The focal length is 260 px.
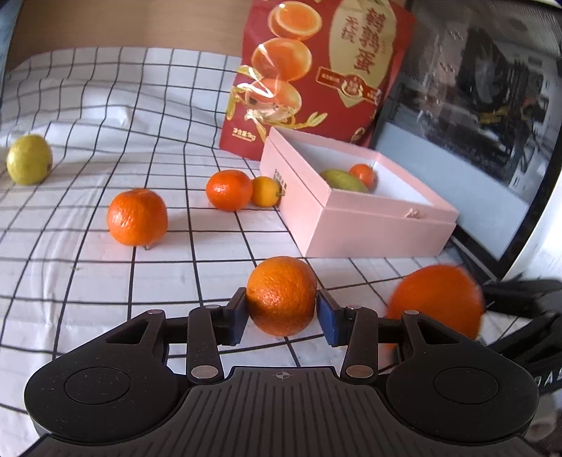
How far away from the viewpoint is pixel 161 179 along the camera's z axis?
28.1cm

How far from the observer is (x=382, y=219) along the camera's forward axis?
223 millimetres

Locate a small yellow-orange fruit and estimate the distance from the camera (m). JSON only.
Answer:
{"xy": [266, 191], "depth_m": 0.271}

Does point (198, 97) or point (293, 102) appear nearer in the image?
point (293, 102)

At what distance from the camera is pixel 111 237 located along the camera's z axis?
0.179 metres

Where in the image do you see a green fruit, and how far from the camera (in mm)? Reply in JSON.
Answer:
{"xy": [342, 180], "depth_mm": 260}

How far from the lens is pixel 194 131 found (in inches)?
15.00

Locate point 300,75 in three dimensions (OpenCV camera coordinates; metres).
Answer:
(0.027, -0.227, 0.335)

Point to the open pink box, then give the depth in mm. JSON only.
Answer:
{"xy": [372, 225], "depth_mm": 224}

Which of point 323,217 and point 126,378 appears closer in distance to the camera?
point 126,378

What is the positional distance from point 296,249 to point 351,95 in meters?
0.277

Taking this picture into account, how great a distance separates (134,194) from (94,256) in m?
0.057

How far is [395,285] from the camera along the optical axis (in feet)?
0.740

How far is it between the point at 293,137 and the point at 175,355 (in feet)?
1.048

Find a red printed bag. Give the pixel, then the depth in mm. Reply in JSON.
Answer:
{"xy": [316, 70], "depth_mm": 333}

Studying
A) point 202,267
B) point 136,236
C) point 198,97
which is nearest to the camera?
point 136,236

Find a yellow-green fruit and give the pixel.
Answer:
(30,160)

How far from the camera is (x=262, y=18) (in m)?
0.294

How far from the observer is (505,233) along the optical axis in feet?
0.775

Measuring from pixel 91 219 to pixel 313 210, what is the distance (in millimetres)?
197

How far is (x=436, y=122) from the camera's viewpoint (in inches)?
15.40

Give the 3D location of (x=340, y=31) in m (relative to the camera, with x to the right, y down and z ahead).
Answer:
(0.088, -0.301, 0.304)

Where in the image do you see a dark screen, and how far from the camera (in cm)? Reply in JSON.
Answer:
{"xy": [474, 116], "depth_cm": 30.3}
